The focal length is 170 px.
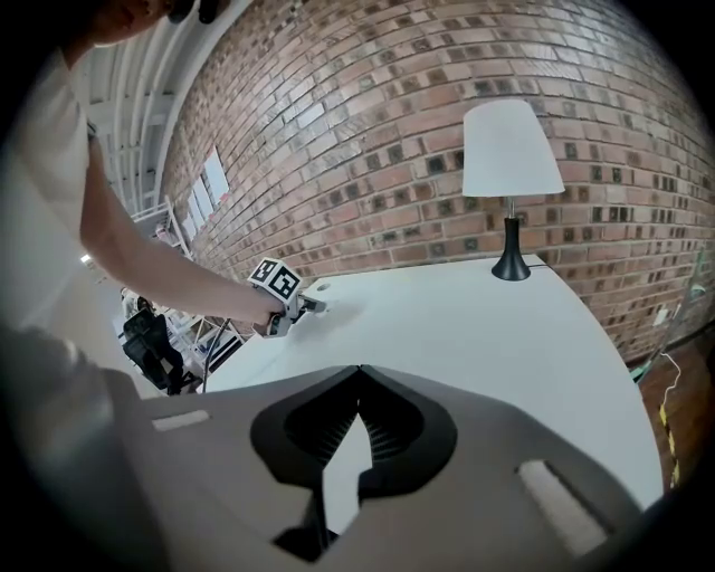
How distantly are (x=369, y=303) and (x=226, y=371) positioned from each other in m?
0.42

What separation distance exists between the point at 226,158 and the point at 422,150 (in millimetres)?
950

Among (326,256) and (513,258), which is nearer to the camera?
(513,258)

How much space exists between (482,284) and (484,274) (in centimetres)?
5.3

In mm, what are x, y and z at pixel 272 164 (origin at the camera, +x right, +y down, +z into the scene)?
(-353, -485, 558)

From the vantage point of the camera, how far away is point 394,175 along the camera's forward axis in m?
0.43

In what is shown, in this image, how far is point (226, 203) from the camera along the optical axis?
78.7 centimetres

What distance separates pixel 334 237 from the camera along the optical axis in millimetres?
619

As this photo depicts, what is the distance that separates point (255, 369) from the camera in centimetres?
32.6

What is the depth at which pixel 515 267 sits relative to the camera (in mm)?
305

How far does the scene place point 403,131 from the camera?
14.12 inches

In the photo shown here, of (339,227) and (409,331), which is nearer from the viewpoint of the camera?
(409,331)

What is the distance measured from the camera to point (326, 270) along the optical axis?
719 millimetres

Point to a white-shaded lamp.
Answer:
[513,151]

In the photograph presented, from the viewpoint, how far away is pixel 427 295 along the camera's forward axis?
0.38 m

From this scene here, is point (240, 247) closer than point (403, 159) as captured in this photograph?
No

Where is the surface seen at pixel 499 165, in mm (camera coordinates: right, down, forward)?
(237, -200, 200)

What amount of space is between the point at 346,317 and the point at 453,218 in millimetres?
401
